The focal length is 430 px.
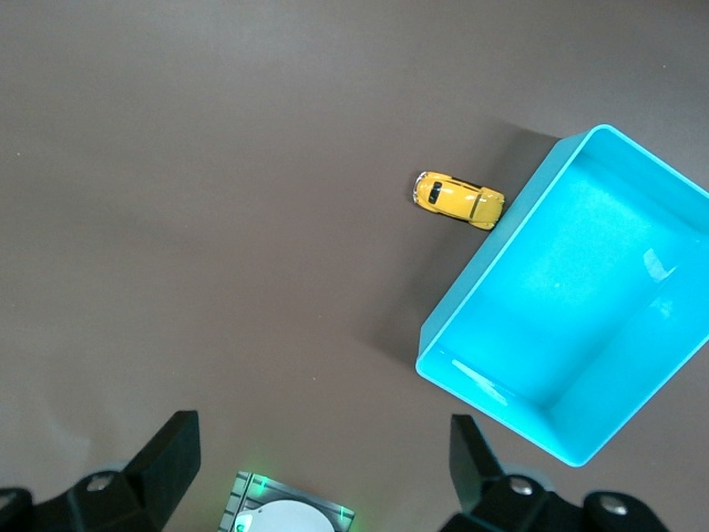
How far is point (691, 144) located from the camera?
1.627 feet

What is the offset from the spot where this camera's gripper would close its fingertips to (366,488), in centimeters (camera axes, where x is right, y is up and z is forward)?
(2.5, -28.0, 49.3)

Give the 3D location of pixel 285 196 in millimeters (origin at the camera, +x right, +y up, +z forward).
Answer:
(-92, 91, 548)

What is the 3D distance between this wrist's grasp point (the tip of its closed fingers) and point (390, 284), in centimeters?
41.1

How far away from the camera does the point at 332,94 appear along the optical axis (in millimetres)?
511

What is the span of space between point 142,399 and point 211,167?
37.0 cm

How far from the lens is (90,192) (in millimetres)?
566

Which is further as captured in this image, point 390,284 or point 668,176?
point 390,284

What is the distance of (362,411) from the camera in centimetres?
62.2

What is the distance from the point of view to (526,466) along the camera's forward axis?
0.625 metres

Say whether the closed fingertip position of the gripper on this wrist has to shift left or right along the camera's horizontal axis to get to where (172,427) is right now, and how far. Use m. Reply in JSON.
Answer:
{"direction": "left", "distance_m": 0.047}

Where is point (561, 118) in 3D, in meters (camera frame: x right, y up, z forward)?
(0.239, 0.176, 0.499)

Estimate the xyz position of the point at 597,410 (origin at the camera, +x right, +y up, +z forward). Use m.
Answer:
(0.299, -0.178, 0.529)

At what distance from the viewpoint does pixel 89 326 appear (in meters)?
0.620

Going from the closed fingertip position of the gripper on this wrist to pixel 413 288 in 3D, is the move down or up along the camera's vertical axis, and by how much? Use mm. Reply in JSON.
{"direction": "up", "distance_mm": 32}

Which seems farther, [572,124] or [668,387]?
[668,387]

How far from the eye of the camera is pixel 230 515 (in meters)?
0.692

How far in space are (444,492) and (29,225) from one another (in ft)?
2.335

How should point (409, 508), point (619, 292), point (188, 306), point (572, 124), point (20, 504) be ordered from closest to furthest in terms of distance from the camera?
1. point (20, 504)
2. point (572, 124)
3. point (619, 292)
4. point (188, 306)
5. point (409, 508)

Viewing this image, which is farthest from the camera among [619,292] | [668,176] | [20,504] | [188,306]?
[188,306]

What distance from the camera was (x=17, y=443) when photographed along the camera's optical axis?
0.686 m

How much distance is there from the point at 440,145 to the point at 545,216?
0.521ft

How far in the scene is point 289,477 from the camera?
2.174 ft

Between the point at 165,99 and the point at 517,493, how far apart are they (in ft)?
1.873

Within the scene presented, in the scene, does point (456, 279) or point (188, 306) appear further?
point (188, 306)

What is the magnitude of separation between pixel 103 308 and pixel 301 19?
0.473 meters

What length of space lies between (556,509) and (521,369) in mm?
523
